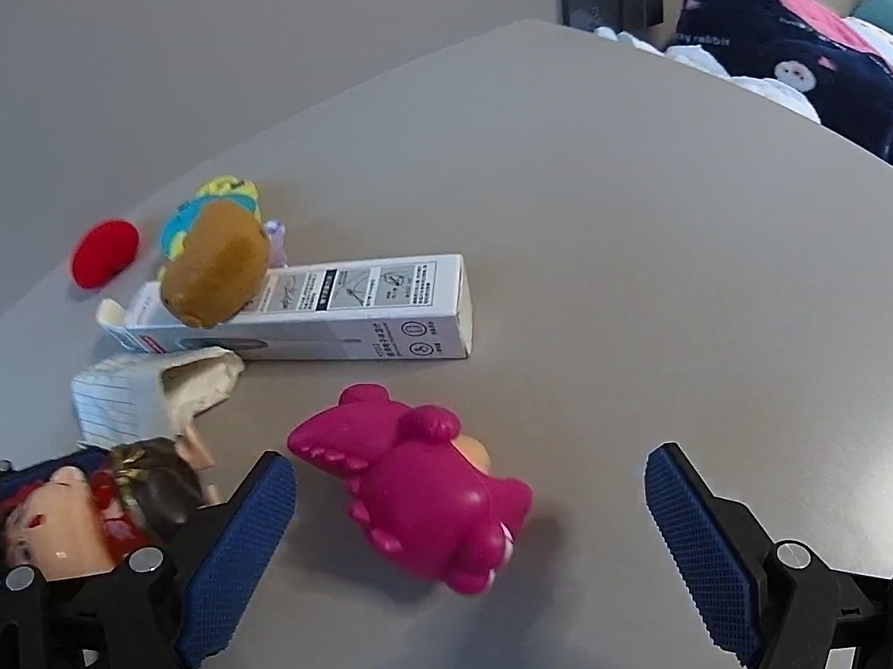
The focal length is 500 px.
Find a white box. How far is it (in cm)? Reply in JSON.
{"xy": [407, 305], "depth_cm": 15.6}
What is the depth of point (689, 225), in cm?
20.2
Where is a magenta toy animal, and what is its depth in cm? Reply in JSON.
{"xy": [429, 503], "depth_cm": 10.6}
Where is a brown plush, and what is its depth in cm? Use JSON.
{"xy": [213, 279], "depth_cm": 14.6}
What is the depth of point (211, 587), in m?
0.069
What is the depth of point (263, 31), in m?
0.271
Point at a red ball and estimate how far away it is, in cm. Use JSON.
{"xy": [109, 247], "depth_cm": 22.3}
